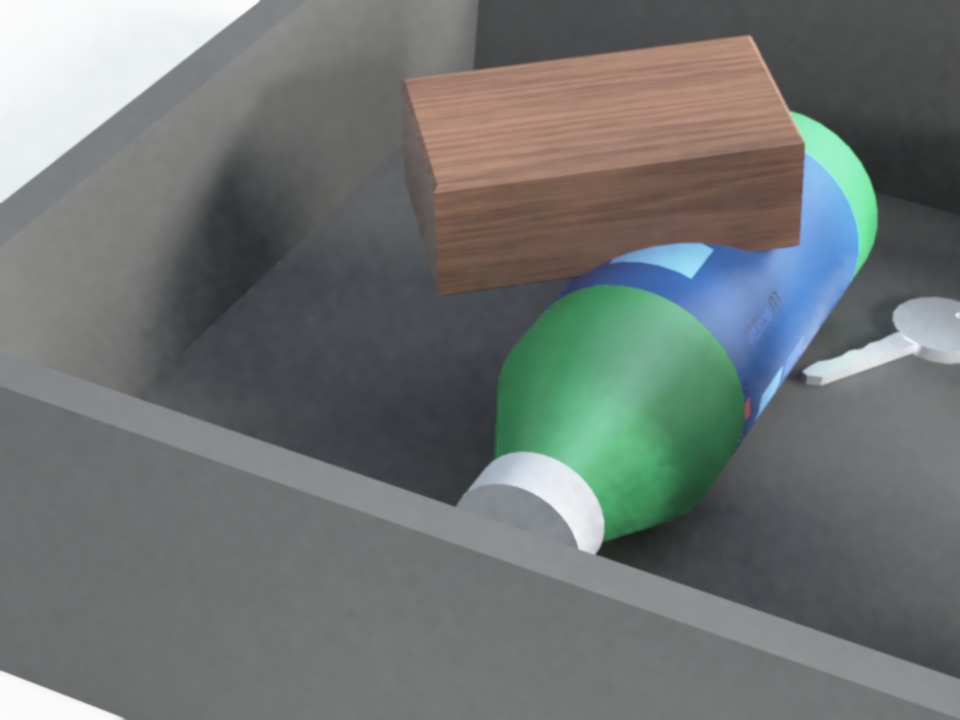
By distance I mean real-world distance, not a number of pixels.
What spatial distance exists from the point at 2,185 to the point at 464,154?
0.180 meters

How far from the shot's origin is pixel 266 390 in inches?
25.47

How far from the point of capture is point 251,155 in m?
0.661

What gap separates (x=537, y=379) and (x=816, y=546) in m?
0.082

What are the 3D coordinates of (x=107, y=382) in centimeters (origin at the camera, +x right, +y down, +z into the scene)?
(-8.8, 0.5, 62.4)

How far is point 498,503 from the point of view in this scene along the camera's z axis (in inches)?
21.86

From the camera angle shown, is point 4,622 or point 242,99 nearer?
point 4,622

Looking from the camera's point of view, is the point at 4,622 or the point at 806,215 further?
the point at 806,215

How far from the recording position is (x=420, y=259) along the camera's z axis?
70.2 centimetres

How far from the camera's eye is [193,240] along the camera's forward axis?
2.115ft

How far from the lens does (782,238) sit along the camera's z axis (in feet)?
2.023

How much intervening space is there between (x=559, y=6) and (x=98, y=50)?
0.465 ft

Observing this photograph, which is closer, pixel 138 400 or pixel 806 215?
pixel 138 400

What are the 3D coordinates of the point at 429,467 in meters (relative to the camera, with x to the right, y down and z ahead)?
(-0.012, 0.026, 0.625)

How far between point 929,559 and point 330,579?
0.555ft

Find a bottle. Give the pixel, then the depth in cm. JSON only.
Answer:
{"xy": [665, 366], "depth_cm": 57.8}

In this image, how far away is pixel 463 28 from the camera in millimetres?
769

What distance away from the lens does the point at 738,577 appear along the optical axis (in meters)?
0.599
